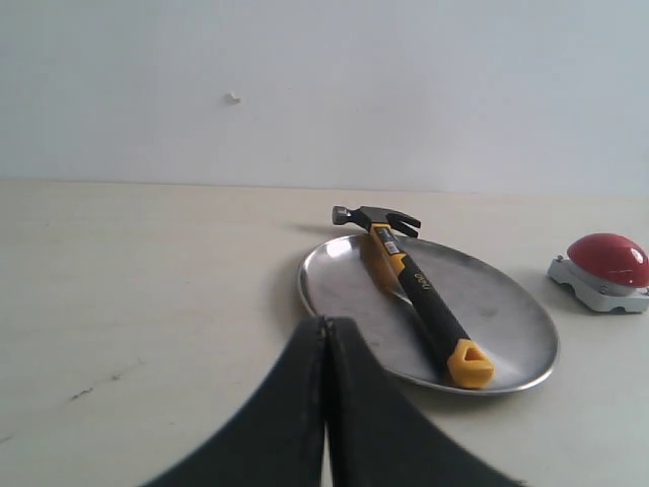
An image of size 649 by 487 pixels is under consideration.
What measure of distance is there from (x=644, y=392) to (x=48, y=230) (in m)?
0.601

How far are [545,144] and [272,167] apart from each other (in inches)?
18.68

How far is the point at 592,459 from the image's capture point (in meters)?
0.376

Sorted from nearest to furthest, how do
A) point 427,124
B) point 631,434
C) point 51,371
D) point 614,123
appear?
point 51,371, point 631,434, point 427,124, point 614,123

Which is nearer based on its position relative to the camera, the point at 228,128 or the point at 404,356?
the point at 404,356

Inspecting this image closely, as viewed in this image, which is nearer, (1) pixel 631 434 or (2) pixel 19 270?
(1) pixel 631 434

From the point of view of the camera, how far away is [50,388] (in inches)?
13.85

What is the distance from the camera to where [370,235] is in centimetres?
60.8

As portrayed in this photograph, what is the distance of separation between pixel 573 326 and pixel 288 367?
20.87 inches

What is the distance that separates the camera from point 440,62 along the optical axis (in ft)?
2.326

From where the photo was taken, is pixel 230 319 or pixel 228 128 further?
pixel 228 128

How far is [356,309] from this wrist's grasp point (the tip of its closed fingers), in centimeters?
37.8

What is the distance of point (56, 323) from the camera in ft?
1.343

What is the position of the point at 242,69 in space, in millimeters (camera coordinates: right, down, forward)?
(-100, -190, 627)

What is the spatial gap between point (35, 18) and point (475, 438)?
583mm

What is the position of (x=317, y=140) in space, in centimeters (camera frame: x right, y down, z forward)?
(-0.7, -11.5, 71.3)

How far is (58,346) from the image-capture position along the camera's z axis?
38.7 centimetres

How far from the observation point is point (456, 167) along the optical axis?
0.821 metres

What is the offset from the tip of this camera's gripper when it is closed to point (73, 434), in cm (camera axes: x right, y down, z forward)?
(-16.1, 10.5, 20.3)

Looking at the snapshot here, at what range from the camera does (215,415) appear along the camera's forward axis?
354 mm

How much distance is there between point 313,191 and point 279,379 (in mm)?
659

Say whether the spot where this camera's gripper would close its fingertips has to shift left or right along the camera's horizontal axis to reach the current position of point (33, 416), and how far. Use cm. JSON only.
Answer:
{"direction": "left", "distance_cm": 19.1}

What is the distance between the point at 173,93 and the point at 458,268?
406 mm

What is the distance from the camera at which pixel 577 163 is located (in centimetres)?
90.2

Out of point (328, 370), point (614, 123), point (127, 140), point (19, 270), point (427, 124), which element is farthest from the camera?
point (614, 123)

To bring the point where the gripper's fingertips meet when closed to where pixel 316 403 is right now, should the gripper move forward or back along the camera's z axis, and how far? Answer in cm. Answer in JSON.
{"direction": "back", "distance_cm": 3.8}

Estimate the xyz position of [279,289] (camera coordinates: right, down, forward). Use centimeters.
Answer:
(-4.4, 6.9, 50.3)
